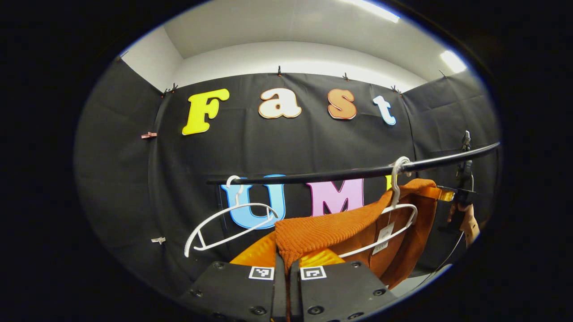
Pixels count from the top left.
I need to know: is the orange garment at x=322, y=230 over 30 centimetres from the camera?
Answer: no
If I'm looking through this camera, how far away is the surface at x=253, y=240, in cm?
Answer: 62.9 centimetres
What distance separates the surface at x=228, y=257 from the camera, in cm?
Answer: 60.8 centimetres
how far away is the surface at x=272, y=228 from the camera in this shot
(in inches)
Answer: 25.3 inches
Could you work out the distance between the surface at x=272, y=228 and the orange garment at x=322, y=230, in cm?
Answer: 61.4 centimetres
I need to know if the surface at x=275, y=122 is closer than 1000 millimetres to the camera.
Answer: yes
